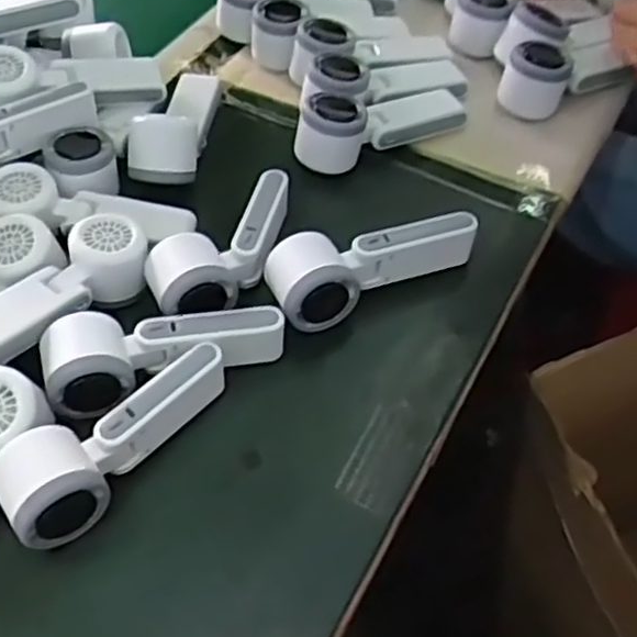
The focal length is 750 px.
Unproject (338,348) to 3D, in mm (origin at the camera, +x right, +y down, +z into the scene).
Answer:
(15, 23, 567)

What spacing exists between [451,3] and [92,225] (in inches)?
18.09

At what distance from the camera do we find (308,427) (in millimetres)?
521

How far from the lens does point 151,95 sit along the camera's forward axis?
700mm

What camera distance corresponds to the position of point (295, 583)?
454 millimetres

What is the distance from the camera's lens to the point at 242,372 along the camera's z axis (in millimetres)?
544

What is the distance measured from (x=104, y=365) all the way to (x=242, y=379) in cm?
9.7

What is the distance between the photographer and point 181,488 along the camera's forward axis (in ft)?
1.613

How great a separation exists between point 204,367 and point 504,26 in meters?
0.470

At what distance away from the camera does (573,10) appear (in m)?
0.851

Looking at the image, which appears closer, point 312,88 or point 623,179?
point 312,88

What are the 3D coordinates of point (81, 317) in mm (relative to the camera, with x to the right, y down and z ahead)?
(-165, 0, 519)

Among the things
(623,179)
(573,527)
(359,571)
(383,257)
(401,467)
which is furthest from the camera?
(623,179)

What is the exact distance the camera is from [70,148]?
2.049 ft

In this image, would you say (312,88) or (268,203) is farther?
(312,88)

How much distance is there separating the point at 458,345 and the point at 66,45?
0.479 m

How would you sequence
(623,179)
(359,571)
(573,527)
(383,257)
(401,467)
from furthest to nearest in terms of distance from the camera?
(623,179) > (573,527) > (383,257) > (401,467) > (359,571)

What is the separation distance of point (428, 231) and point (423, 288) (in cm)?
4.9

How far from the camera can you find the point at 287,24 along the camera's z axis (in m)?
0.726

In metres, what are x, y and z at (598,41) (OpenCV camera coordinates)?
(0.269, -0.268, 0.740)

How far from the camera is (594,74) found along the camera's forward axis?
70.9 centimetres

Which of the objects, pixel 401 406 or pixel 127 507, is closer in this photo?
pixel 127 507

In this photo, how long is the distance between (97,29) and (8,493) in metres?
0.477
